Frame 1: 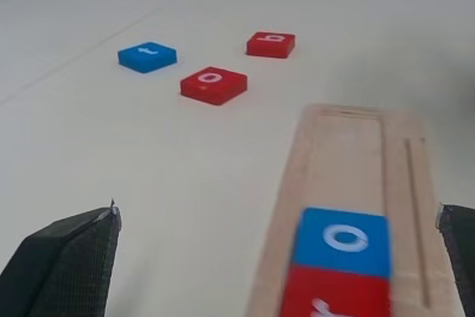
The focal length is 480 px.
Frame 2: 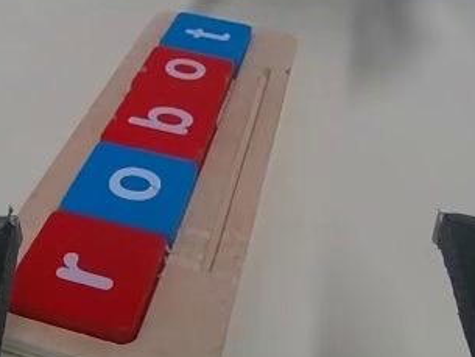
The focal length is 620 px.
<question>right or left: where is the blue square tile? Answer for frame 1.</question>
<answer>Right</answer>
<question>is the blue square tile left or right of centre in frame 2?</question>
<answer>Left</answer>
